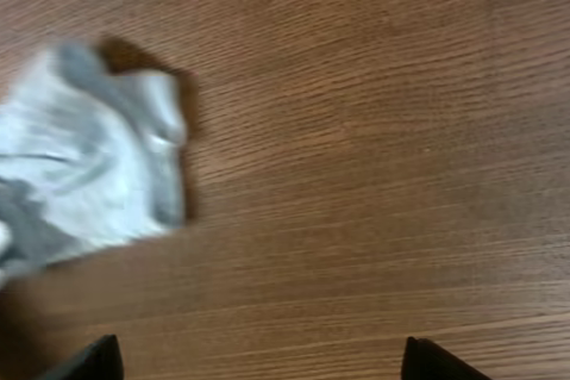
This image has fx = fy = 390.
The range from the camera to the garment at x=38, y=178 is 25.5 centimeters.
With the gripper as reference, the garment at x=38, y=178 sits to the left.
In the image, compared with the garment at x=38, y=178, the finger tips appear lower.
